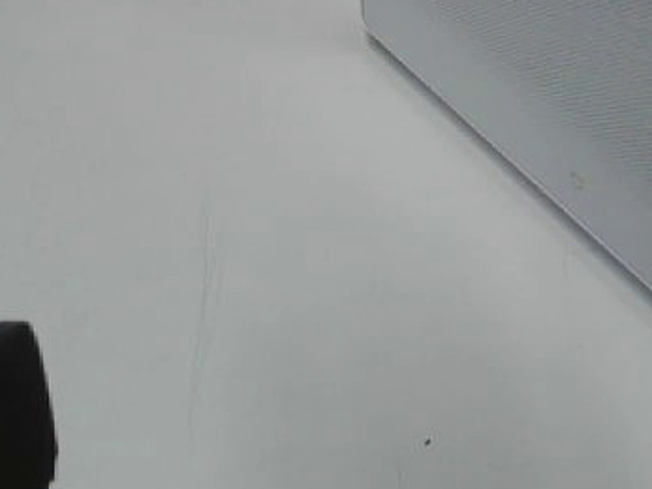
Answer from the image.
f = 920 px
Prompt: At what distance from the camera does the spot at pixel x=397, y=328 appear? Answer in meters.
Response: 0.42 meters

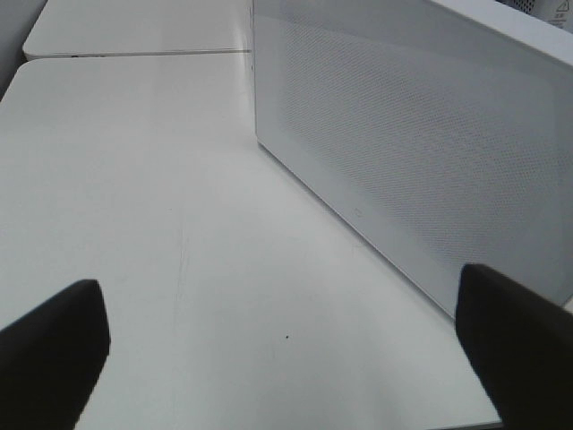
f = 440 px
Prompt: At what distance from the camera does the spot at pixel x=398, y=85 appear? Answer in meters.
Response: 0.31 meters

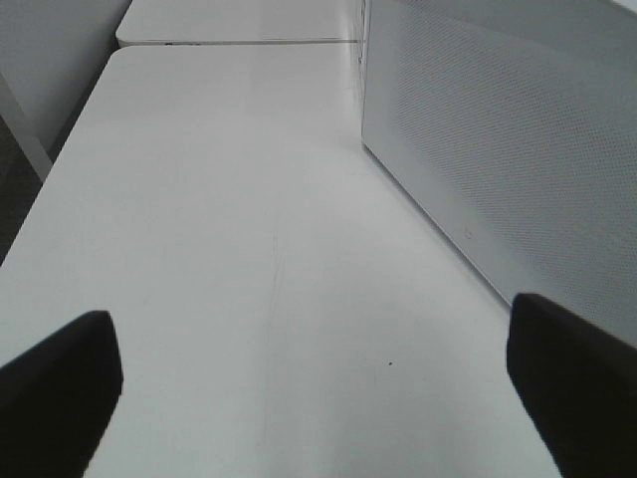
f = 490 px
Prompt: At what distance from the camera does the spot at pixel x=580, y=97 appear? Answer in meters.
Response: 0.28 meters

